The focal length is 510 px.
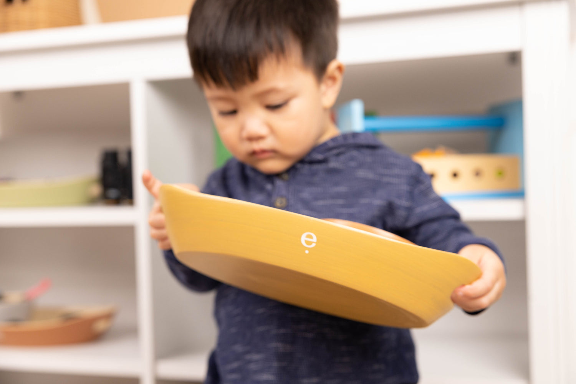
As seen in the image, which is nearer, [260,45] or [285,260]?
[285,260]

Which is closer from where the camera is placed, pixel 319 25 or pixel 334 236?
pixel 334 236

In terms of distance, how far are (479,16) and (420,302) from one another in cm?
53

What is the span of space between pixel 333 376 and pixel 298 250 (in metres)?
0.31

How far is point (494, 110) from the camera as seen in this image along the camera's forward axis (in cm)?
99

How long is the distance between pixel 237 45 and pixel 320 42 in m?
0.12

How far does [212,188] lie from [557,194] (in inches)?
20.2

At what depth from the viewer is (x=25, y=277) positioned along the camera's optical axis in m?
1.42

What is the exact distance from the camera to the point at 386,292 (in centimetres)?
42

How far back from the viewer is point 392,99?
119 cm

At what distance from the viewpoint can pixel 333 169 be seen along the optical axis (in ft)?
2.31

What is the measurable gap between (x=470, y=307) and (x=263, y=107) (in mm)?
333

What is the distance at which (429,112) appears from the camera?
1.20 m

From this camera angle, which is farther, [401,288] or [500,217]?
[500,217]

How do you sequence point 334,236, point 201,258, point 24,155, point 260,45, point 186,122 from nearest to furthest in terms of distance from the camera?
point 334,236
point 201,258
point 260,45
point 186,122
point 24,155

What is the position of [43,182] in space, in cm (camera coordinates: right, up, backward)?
(-52, 2, -109)

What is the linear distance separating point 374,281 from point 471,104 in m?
0.87

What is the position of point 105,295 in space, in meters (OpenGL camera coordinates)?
(-0.49, -0.28, -1.38)

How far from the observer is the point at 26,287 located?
1422mm

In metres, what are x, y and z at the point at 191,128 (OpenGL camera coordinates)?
(-0.20, 0.13, -1.05)

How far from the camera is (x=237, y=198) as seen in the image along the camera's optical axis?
736 millimetres

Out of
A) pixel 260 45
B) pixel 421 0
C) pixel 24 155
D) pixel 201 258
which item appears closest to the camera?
pixel 201 258

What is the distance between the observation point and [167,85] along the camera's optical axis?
3.13 ft
